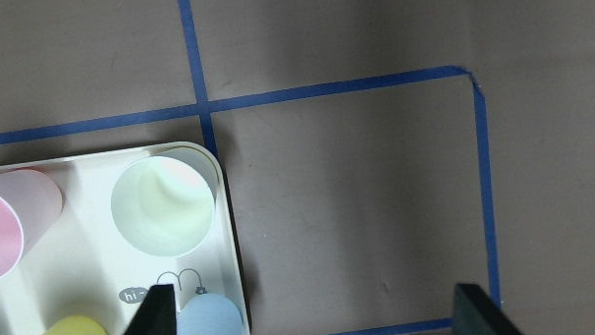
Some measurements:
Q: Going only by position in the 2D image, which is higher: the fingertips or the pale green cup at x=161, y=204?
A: The pale green cup at x=161, y=204
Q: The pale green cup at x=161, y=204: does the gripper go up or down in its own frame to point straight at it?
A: Down
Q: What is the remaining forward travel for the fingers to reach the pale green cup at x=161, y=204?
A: Roughly 239 millimetres
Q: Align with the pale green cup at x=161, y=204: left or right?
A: Left
